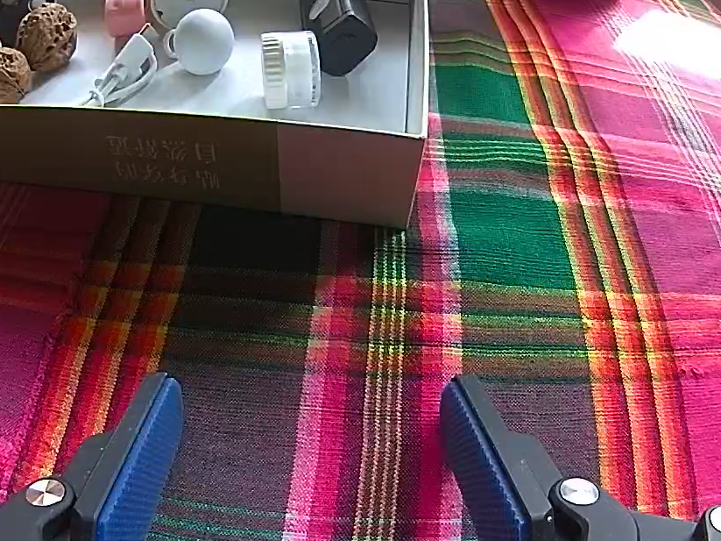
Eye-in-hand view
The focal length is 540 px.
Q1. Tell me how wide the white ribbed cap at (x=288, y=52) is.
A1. Roughly 0.7 inches.

